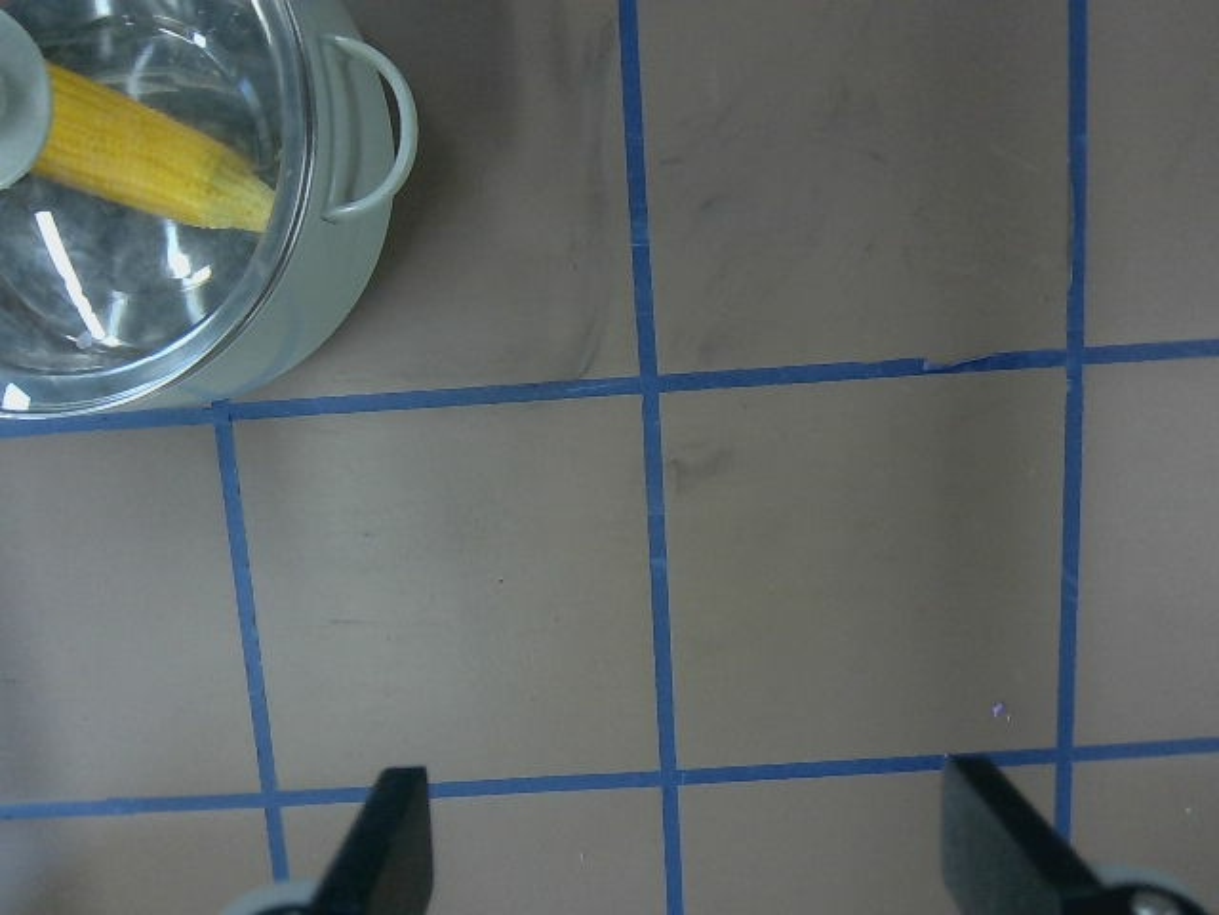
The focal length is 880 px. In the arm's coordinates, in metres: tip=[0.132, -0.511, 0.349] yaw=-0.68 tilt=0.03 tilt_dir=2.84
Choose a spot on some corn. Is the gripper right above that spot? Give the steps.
Corn: at (111, 147)
Going straight down, the gripper lands at: (653, 495)
Error right in the picture: about -0.246 m
Error up in the picture: about 0.178 m
Picture right, in the arm's axes = (cos(yaw), sin(yaw)) = (cos(-0.68), sin(-0.68)) = (0.778, -0.629)
Picture up, in the arm's axes = (-sin(yaw), cos(yaw)) = (0.629, 0.778)
Move = error right * picture right + error up * picture up = -0.246 * (0.778, -0.629) + 0.178 * (0.629, 0.778) = (-0.079, 0.293) m
Target = tip + move = (0.132, -0.511) + (-0.079, 0.293) = (0.053, -0.218) m
Length of the move = sqrt((-0.079)^2 + 0.293^2) = 0.303 m
Lined up (within 0.02 m)? 0.303 >= 0.02, so no
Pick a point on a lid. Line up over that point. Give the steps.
Lid: at (149, 210)
Going straight down, the gripper lands at: (653, 495)
Error right in the picture: about -0.238 m
Error up in the picture: about 0.152 m
Picture right, in the arm's axes = (cos(yaw), sin(yaw)) = (cos(-0.68), sin(-0.68)) = (0.778, -0.629)
Picture up, in the arm's axes = (-sin(yaw), cos(yaw)) = (0.629, 0.778)
Move = error right * picture right + error up * picture up = -0.238 * (0.778, -0.629) + 0.152 * (0.629, 0.778) = (-0.090, 0.268) m
Target = tip + move = (0.132, -0.511) + (-0.090, 0.268) = (0.042, -0.243) m
Length of the move = sqrt((-0.090)^2 + 0.268^2) = 0.283 m
Lined up to begin with (within 0.02 m)? 0.283 >= 0.02, so no
